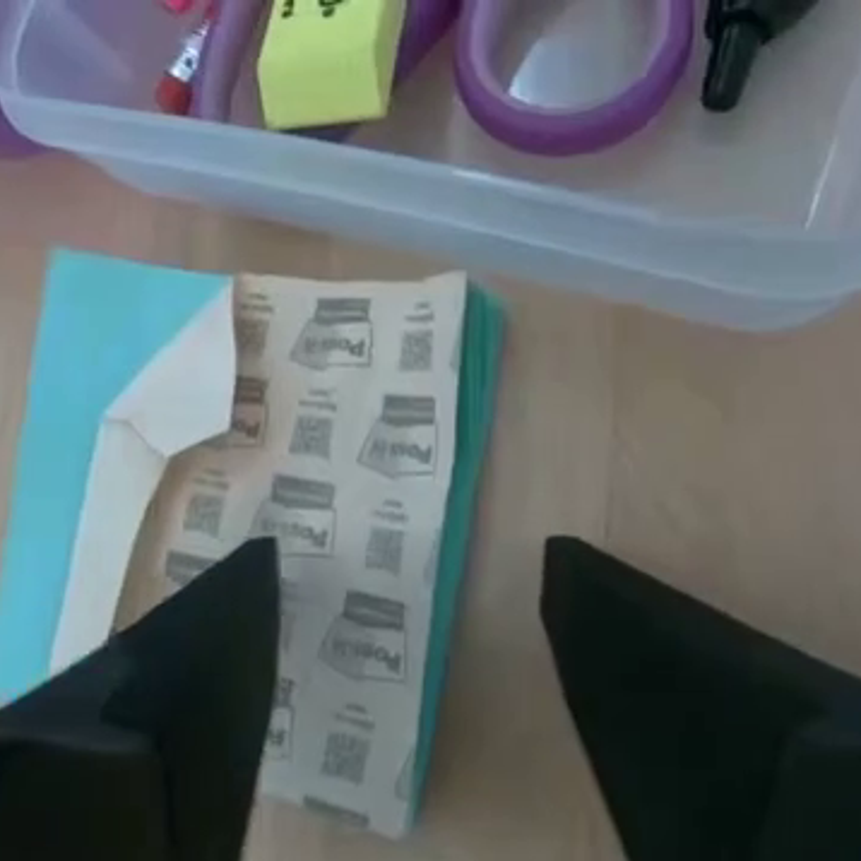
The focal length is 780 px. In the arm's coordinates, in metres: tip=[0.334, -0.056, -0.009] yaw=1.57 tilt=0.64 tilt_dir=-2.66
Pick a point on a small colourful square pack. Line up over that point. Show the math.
Small colourful square pack: at (289, 542)
Spot straight below the gripper: (417, 575)
Offset right in the image ≈ -0.017 m
Offset up in the image ≈ 0.005 m
Image right, in the arm's axes = (cos(yaw), sin(yaw)) = (cos(1.57), sin(1.57)) = (0.001, 1.000)
Image up, in the arm's axes = (-sin(yaw), cos(yaw)) = (-1.000, 0.001)
Move = offset right * image right + offset up * image up = -0.017 * (0.001, 1.000) + 0.005 * (-1.000, 0.001) = (-0.005, -0.017) m
New position = tip + move = (0.334, -0.056) + (-0.005, -0.017) = (0.329, -0.073) m
Length of the move = sqrt((-0.005)^2 + (-0.017)^2) = 0.018 m
Lined up before the move (within 0.02 m)? 0.018 < 0.02, so yes
